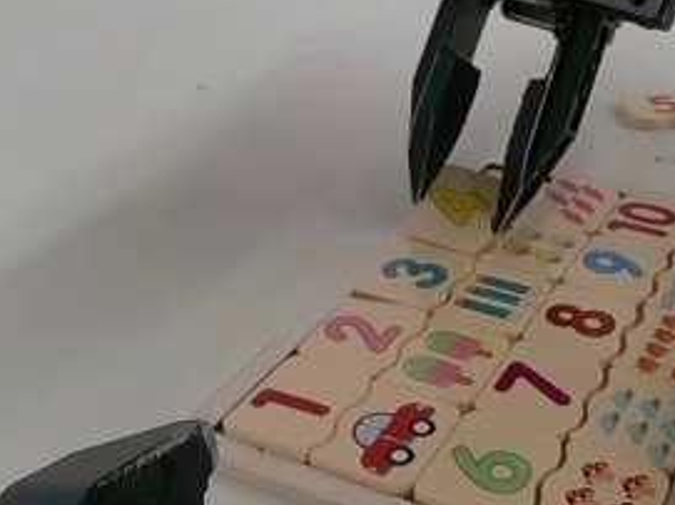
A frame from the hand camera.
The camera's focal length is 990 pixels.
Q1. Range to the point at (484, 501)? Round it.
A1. Looks like 23 cm.

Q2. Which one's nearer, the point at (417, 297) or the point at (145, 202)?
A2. The point at (417, 297) is nearer the lens.

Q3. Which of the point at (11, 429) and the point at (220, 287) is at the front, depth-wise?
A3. The point at (11, 429), I think.

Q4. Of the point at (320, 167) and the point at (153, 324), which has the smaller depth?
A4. The nearer one is the point at (153, 324).

